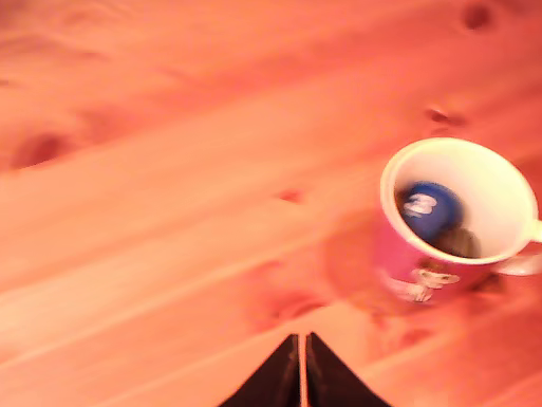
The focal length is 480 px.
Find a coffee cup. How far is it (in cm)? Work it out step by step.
Location: (502, 202)
Edge pixels: (381, 235), (532, 191)
Span in the image = √((532 − 381)² + (235 − 191)²) = 157 px
Physical span ≈ 8.6 cm
Depth = focal length × physical span / span in the image = 480 × 8.6 / 157 = 26.3 cm
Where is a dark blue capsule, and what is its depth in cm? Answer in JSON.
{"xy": [430, 207], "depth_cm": 29.5}
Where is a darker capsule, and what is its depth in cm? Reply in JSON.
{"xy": [459, 239], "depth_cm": 30.1}
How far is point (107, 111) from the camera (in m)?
0.392
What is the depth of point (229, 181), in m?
0.365
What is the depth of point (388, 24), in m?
0.453
